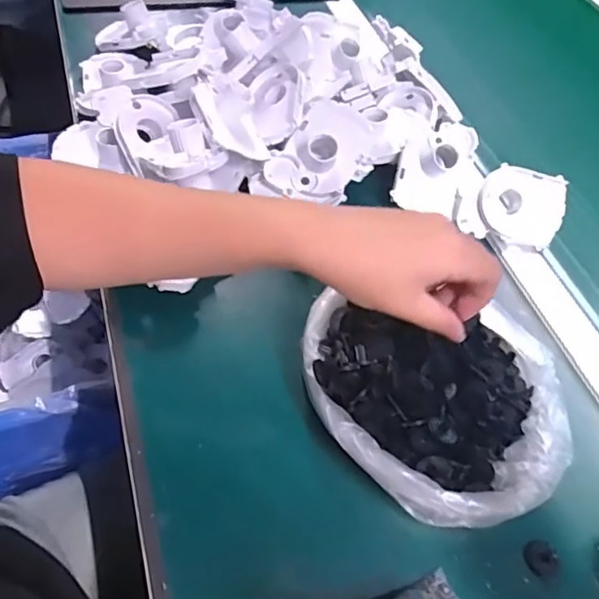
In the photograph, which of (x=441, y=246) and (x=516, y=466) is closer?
(x=441, y=246)

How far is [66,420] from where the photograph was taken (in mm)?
602

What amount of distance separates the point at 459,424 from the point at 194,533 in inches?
7.30

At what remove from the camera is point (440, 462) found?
35.3 centimetres

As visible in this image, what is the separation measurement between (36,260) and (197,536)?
195 millimetres

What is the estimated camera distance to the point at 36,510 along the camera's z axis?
492 millimetres

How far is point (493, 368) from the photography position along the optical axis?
39.1cm

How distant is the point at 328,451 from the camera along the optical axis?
39.0cm

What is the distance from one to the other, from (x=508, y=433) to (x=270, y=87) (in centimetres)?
36.9

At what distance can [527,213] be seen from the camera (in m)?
0.506

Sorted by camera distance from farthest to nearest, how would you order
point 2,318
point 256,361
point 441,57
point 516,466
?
point 441,57, point 256,361, point 516,466, point 2,318

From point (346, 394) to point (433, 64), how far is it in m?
1.511

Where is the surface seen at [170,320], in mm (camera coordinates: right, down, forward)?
(-101, 16, 423)

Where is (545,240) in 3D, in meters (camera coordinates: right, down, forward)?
(0.230, -0.055, 0.510)

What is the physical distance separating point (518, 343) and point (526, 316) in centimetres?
6.6

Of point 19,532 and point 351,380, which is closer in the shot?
point 351,380

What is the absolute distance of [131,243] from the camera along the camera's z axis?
0.301 m

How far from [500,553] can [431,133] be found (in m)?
0.357

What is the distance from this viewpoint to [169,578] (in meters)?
0.325

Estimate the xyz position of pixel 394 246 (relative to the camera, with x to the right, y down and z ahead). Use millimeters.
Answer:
(53, -30, 303)

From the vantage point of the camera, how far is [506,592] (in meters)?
0.340

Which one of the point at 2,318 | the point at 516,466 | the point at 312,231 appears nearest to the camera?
the point at 312,231
